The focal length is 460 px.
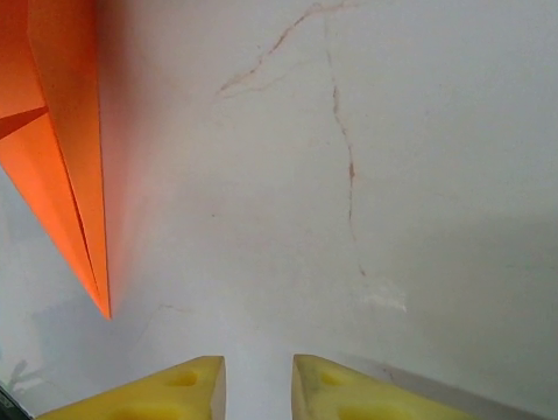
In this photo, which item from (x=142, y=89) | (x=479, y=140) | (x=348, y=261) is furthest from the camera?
(x=142, y=89)

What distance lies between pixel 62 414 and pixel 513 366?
80 millimetres

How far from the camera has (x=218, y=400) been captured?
0.083 m

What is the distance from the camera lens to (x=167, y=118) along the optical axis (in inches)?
5.54

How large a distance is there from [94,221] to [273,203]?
0.297 feet

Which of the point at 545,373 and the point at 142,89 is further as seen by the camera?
the point at 142,89

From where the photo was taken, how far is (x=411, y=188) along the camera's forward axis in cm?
9.3

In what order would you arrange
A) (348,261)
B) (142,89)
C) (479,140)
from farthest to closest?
(142,89)
(348,261)
(479,140)

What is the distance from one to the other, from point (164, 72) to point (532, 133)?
10.1 centimetres

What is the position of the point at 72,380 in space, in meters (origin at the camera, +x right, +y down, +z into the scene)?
(-0.125, 0.103, 0.268)

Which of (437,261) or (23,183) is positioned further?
(23,183)

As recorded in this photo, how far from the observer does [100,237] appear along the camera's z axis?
0.183 meters

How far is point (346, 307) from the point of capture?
0.112 metres

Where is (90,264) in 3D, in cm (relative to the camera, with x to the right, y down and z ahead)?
(-7.6, 2.2, 17.9)

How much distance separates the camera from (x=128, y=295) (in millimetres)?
188

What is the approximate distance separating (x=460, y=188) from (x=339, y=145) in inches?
1.08

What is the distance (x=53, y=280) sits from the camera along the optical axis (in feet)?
0.811

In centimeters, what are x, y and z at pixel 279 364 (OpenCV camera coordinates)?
(0.0, 4.5, 13.4)

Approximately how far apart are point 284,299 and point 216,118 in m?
0.053

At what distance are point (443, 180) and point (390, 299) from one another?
0.098 feet

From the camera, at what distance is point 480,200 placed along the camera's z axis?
85 mm

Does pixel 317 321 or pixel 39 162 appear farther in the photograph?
pixel 39 162

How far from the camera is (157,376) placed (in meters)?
0.079
